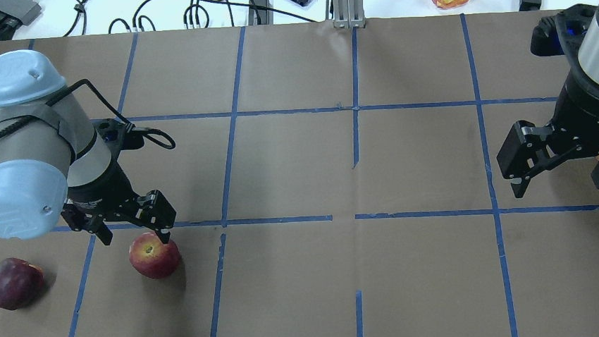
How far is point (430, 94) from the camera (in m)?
0.99
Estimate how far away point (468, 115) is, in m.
0.96
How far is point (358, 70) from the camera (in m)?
1.02
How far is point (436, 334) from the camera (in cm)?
79.2
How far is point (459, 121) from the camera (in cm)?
95.1
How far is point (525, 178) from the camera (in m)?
0.52
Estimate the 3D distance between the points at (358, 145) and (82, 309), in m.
0.57
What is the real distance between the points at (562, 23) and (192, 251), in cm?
67.7
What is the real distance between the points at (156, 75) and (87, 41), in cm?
20.9
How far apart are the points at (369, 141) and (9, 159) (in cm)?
61.9
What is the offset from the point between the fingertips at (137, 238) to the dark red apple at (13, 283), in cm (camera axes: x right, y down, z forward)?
-21.6, 7.4, 3.6
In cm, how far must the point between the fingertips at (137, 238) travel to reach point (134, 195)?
10.8
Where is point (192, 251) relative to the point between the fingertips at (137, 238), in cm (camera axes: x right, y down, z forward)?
4.9, 2.6, 11.4
